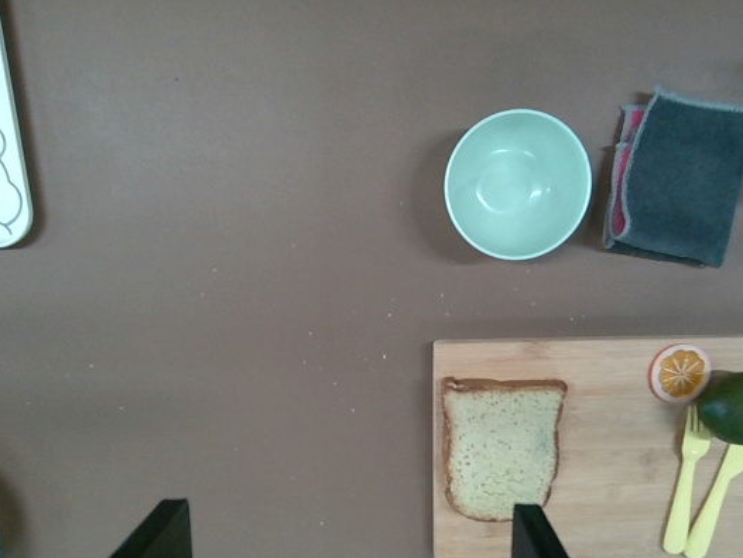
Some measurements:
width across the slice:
11 cm
